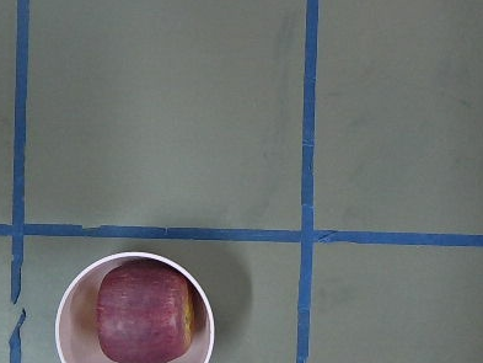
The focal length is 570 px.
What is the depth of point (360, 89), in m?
0.473
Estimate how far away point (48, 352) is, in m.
0.487
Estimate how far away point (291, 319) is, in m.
0.480
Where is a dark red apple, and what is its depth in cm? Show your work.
Location: (145, 304)
Edges: (97, 312), (192, 312)
Apparent size = 192 - 97 = 95 px
Real size ≈ 6.8 cm
Distance = focal length × real size / apparent size = 570 × 6.8 / 95 = 40.8 cm
